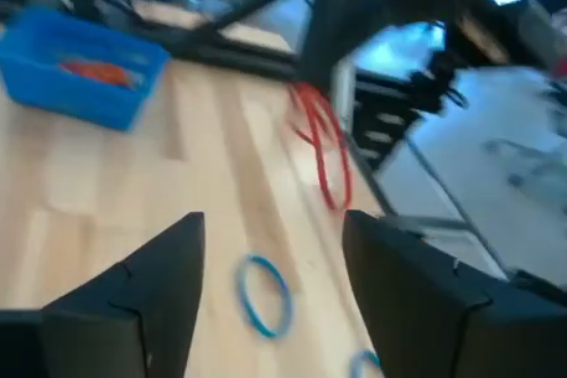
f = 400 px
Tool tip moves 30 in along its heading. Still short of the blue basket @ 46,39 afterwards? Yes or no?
no
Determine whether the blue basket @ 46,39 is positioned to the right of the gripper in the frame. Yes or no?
no
